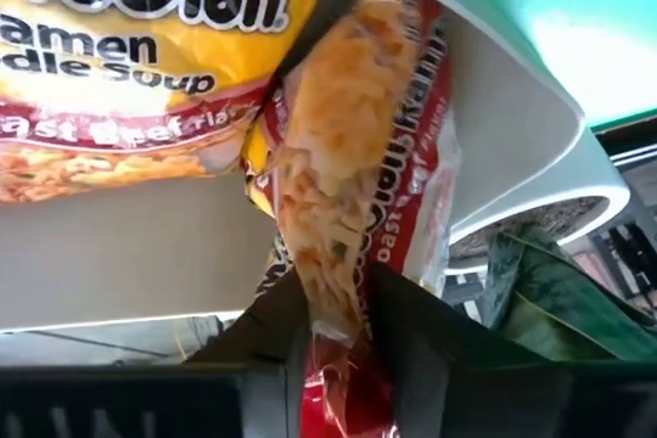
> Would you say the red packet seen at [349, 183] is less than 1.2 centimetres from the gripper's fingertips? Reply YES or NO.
NO
